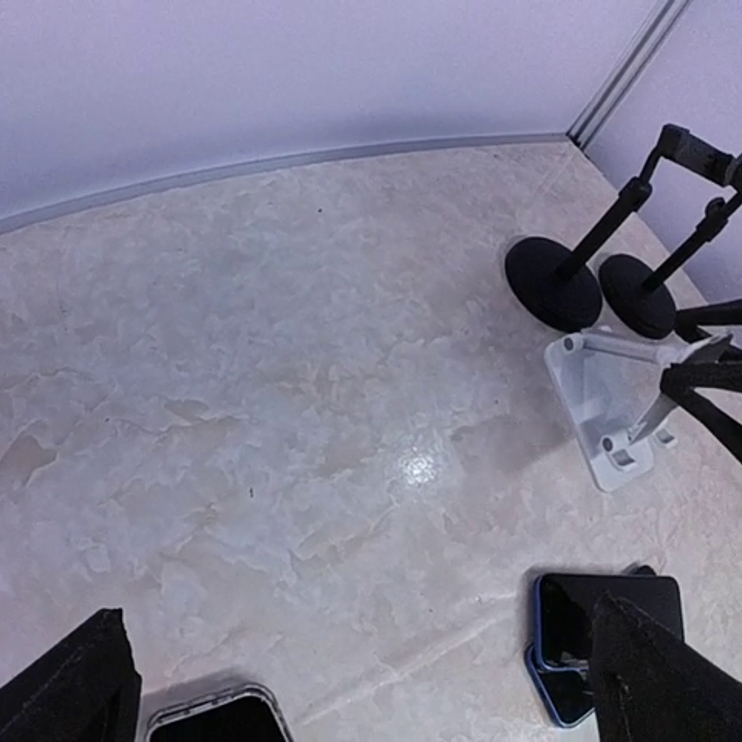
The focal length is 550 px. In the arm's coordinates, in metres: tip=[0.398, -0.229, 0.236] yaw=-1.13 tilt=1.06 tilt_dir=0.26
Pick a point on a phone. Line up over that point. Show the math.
Phone: pixel (565, 691)
Where the gripper would land: (240, 668)
Offset right in the picture ~ 0.214 m
Offset up in the picture ~ -0.026 m
Picture right, in the arm's axes = (cos(yaw), sin(yaw)) = (cos(-1.13), sin(-1.13)) = (0.427, -0.904)
Picture up, in the arm's axes = (-sin(yaw), cos(yaw)) = (0.904, 0.427)
Move = offset right * picture right + offset up * picture up = 0.214 * (0.427, -0.904) + (-0.026) * (0.904, 0.427) = (0.068, -0.205) m
New position = tip + move = (0.398, -0.229) + (0.068, -0.205) = (0.466, -0.434) m
Length of the move = sqrt(0.068**2 + (-0.205)**2) = 0.216 m
Lined up to begin with (within 0.02 m)? 0.216 >= 0.02, so no
